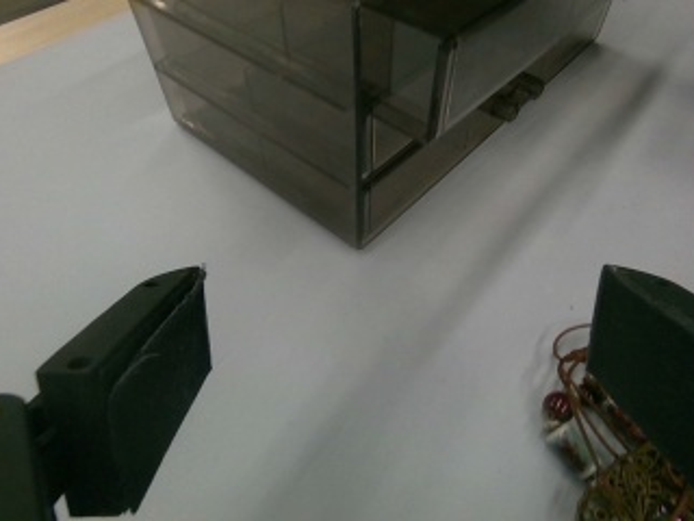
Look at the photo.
Measured from the camera, the spot at pixel (198, 485) is 14.9 cm away.
Looking at the spot at pixel (213, 441) and the spot at pixel (536, 81), the one further back is the spot at pixel (536, 81).
The z-distance from the camera to the spot at pixel (224, 485) is 14.9 cm.
The range from the camera to the spot at pixel (428, 272) is 19.7 cm.
The estimated depth of the spot at pixel (254, 305) from the camera is 18.8 cm.
